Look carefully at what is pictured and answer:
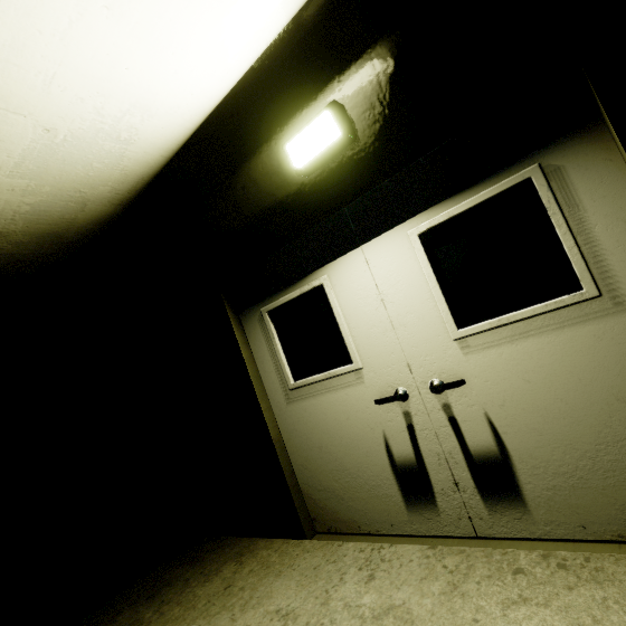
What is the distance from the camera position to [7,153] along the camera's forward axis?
2.39m

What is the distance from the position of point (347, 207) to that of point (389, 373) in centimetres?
128

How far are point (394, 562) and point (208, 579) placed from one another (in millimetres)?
1782

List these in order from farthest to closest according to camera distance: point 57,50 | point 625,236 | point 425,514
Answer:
point 425,514 > point 57,50 > point 625,236

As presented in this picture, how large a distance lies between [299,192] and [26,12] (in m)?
1.70

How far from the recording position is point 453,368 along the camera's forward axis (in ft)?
7.75

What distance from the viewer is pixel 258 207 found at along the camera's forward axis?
302 cm

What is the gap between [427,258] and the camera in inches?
92.0

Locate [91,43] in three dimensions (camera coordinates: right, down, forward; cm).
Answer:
(-117, -143, 188)

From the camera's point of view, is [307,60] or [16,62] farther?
[307,60]

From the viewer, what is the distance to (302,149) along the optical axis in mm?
2451

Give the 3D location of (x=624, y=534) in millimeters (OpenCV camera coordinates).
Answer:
(1704, 1209, 1946)

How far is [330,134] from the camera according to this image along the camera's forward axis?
2.31 m

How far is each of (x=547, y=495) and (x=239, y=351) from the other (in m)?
2.57

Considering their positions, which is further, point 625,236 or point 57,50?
point 57,50

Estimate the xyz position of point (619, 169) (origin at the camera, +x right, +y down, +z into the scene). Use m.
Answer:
(1.53, -0.72, 1.72)

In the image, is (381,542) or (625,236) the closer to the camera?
(625,236)

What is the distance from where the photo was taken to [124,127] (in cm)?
252

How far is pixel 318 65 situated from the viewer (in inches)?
97.9

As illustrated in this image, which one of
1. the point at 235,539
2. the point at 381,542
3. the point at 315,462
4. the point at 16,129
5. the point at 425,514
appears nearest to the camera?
the point at 16,129

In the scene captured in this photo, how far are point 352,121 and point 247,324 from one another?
2001 mm

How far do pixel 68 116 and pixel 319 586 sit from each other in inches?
140

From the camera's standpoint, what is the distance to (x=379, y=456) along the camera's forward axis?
111 inches
